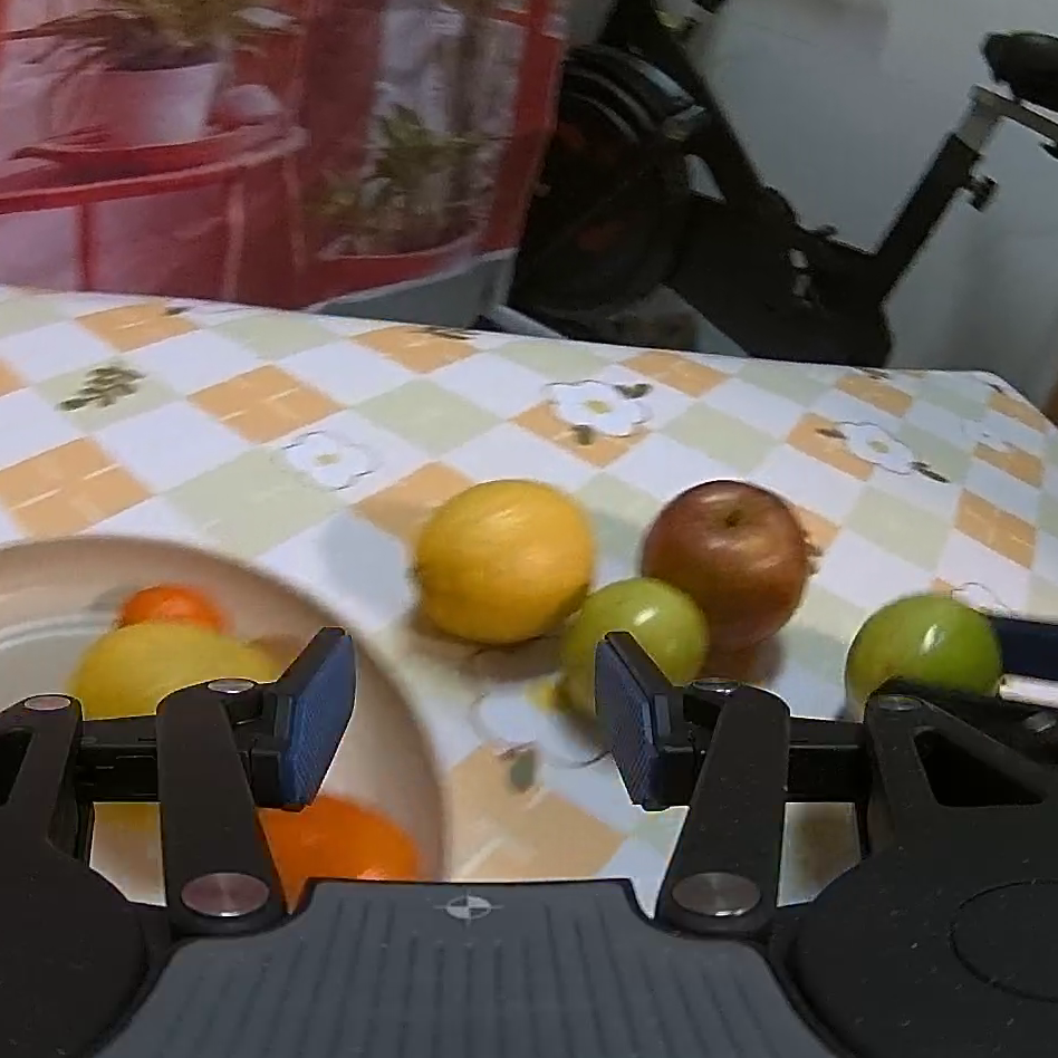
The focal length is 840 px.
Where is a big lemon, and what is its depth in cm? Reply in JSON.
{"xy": [501, 561], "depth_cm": 25.8}
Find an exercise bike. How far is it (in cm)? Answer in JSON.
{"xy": [619, 223], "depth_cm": 136.0}
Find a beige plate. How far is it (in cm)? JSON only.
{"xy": [12, 616], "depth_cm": 23.4}
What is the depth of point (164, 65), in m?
0.728
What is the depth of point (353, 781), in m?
0.224
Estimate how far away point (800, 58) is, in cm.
130.4
